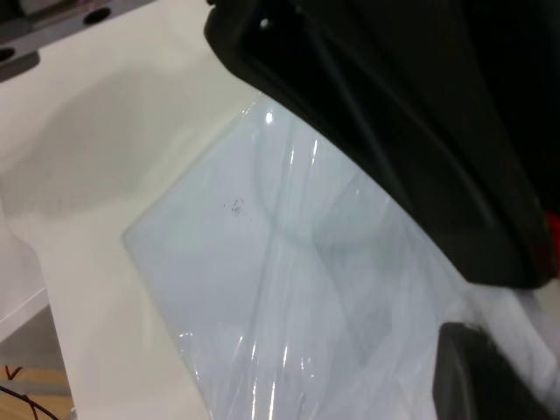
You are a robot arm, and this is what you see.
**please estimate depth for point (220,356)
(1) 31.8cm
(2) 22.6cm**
(1)

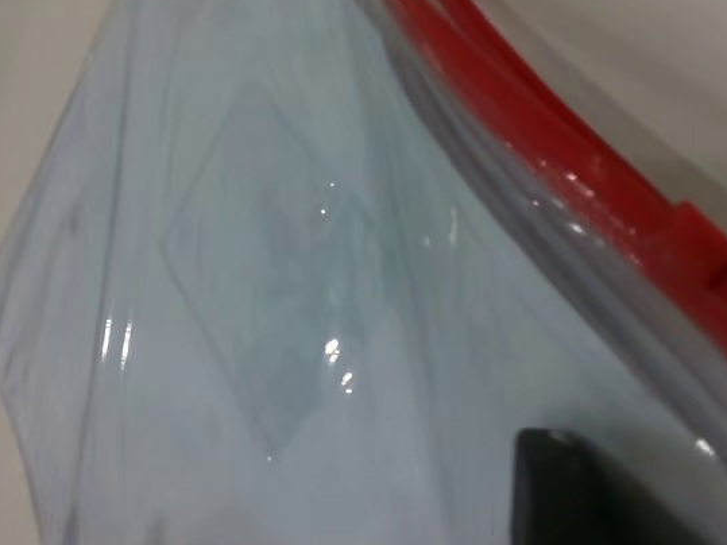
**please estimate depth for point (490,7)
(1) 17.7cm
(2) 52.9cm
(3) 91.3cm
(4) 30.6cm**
(1)

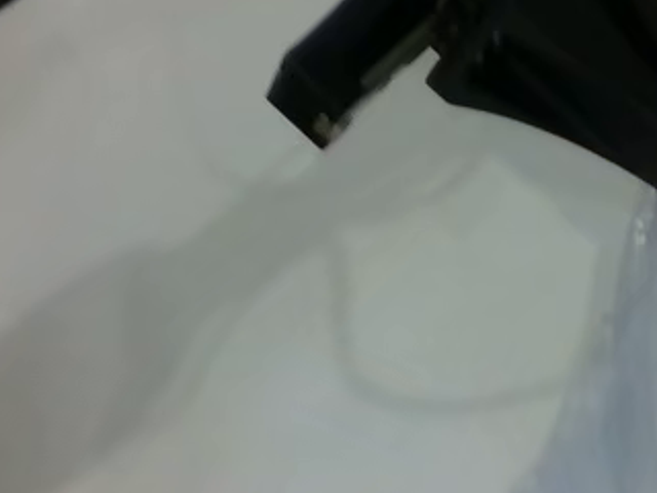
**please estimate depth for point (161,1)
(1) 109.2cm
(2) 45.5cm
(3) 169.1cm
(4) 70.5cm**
(4)

